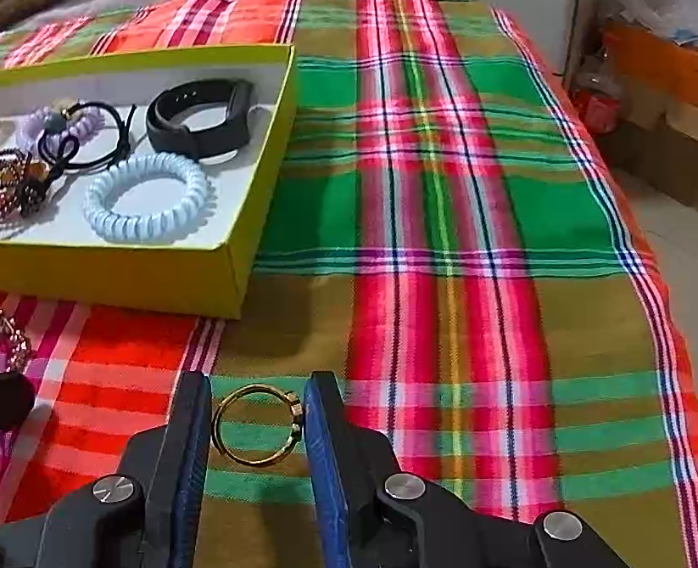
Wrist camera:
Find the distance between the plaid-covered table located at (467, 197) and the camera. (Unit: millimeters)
About 216 millimeters

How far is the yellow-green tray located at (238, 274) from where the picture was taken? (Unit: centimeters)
About 16.1 centimeters

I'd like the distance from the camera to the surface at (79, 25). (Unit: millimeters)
About 371 millimeters

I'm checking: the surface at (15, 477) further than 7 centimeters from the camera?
Yes

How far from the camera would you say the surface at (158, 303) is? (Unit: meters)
About 0.169 meters

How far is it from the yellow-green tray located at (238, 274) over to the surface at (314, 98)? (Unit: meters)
About 0.152 meters

